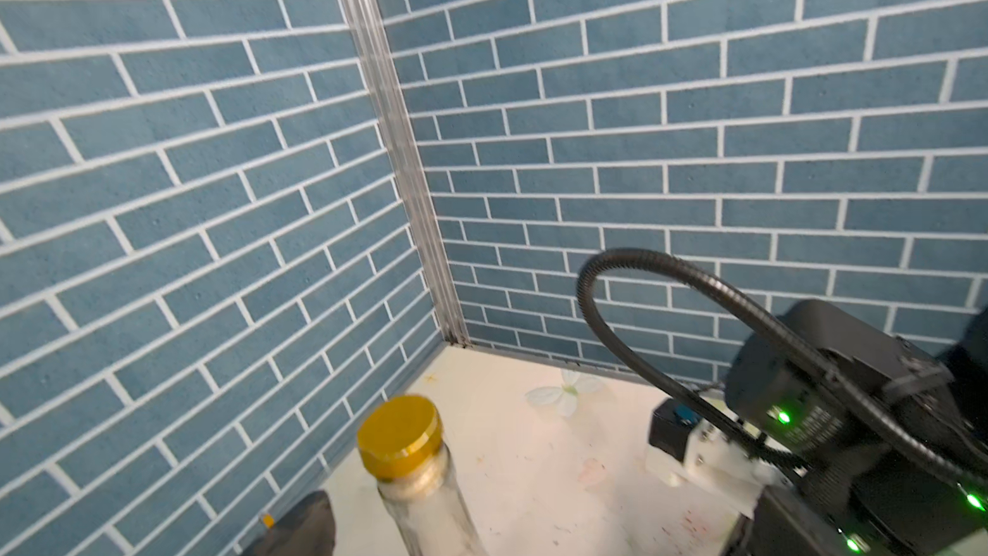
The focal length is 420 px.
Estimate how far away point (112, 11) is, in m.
0.382
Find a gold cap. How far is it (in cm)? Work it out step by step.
Position in the image: (400, 435)
Endpoints: (378, 407), (421, 465)
Size in pixels = √((421 − 378)² + (465 − 407)²) = 72 px
Physical size ≈ 2.7 cm
Depth = focal length × physical size ÷ size in pixels = 420 × 2.7 ÷ 72 = 15.8 cm
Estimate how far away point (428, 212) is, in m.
0.719
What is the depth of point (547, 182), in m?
0.605
